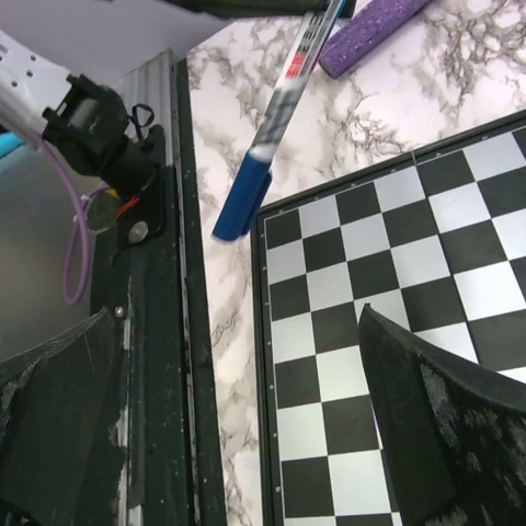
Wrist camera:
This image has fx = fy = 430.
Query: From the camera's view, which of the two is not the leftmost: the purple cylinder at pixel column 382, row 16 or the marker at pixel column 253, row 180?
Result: the purple cylinder
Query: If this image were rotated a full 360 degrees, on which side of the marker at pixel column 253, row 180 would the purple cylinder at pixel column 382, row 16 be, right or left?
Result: right
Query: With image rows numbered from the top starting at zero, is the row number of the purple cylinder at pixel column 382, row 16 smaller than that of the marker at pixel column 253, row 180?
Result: yes
